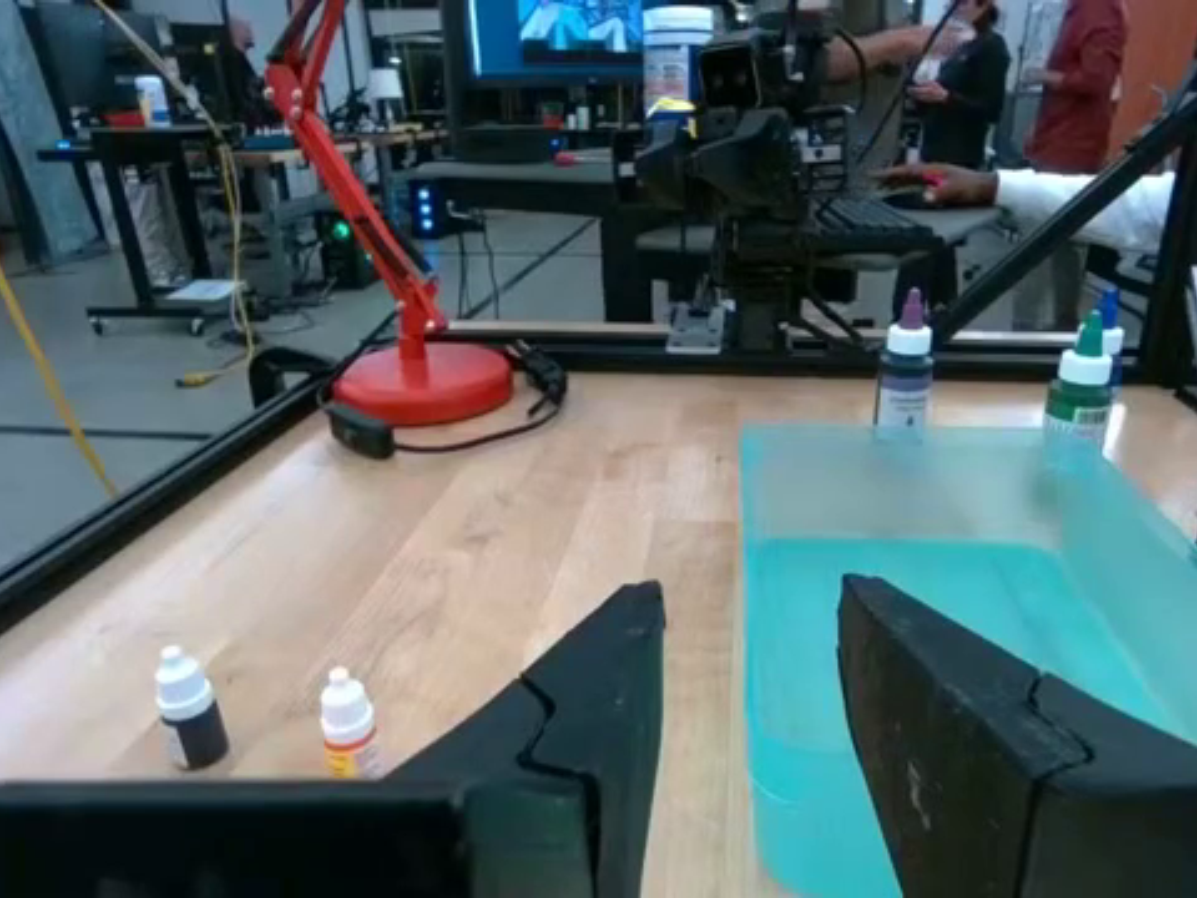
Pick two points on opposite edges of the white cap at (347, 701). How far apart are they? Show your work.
Actual size: about 2.5 cm
Edge pixels: (347, 672), (347, 742)
Size in pixels = 742 - 672 = 70 px
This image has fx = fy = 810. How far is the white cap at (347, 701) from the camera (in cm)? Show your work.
Depth = focal length * actual size / size in pixels = 810 * 2.5 / 70 = 28.9 cm
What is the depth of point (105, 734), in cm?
31.6
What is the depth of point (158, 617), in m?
0.40
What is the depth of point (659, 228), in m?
1.09
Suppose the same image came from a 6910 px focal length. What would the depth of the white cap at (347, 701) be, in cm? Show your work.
Depth = focal length * actual size / size in pixels = 6910 * 2.5 / 70 = 246.8 cm
